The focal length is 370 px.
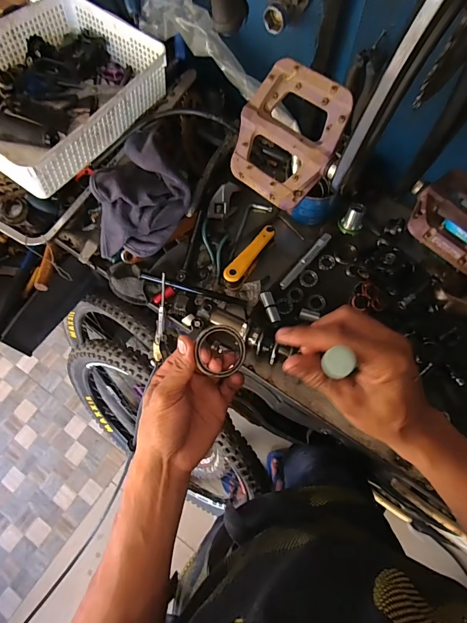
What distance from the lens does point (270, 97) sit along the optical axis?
13.28 inches

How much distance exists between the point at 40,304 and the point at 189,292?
0.399 meters

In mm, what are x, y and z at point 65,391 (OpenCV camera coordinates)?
(-657, 312, 1430)

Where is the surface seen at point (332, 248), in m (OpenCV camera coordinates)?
(0.177, -0.113, 0.653)

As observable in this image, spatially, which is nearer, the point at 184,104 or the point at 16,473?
the point at 184,104

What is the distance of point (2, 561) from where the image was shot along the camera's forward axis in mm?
1235

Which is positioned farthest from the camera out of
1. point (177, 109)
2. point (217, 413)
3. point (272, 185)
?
point (177, 109)

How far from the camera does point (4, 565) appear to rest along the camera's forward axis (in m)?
1.232

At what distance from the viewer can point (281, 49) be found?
55.6cm

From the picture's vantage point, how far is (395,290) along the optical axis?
2.016ft

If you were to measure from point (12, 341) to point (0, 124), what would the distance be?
0.424m

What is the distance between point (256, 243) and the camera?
0.622 m

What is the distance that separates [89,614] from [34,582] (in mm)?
1216

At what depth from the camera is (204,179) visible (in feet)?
2.005

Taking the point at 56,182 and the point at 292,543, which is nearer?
the point at 292,543

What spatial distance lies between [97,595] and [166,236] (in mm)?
462

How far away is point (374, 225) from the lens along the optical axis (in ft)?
2.141

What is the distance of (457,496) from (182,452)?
245 millimetres

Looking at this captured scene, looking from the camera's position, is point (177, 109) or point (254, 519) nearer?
point (254, 519)

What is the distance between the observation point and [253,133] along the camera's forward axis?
345mm

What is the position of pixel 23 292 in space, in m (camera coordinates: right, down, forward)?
(-0.470, -0.043, 0.820)

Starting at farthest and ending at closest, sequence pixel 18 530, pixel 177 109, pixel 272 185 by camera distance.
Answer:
pixel 18 530 → pixel 177 109 → pixel 272 185

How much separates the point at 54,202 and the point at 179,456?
48.2cm
